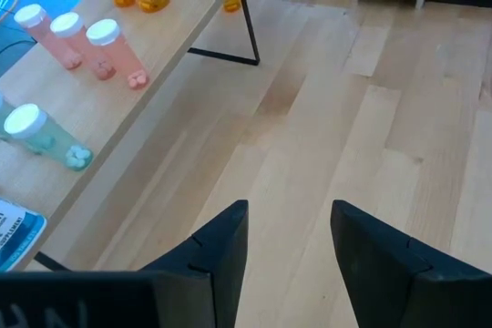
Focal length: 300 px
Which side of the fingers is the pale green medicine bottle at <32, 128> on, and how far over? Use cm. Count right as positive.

-17.4

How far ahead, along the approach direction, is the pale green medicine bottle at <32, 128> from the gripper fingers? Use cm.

10.6

